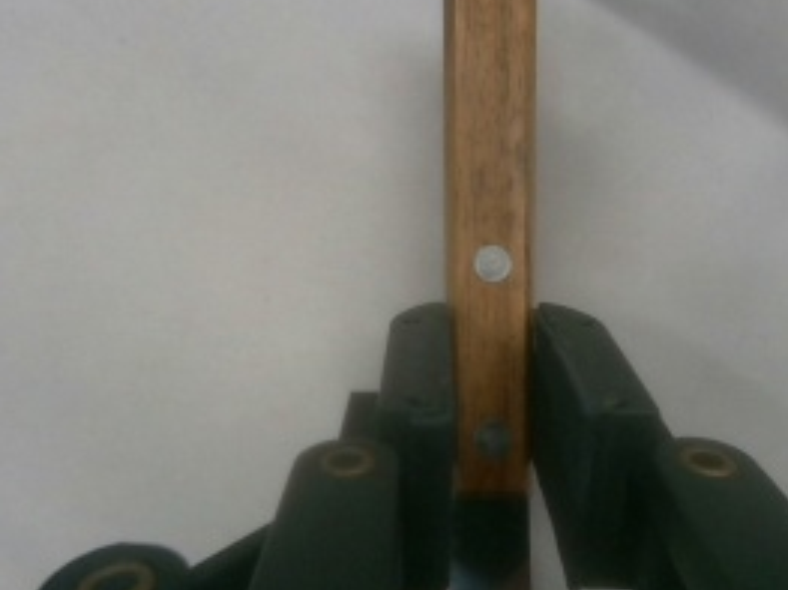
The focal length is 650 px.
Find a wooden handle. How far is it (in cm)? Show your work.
Pixel: (489, 4)
Opposite edges: (447, 223), (531, 223)
Apparent size = 531 - 447 = 84 px
Actual size ~ 1.1 cm
Depth = focal length * actual size / apparent size = 650 * 1.1 / 84 = 8.5 cm
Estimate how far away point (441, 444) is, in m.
0.07
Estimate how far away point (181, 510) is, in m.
0.12
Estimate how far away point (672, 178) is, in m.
0.13
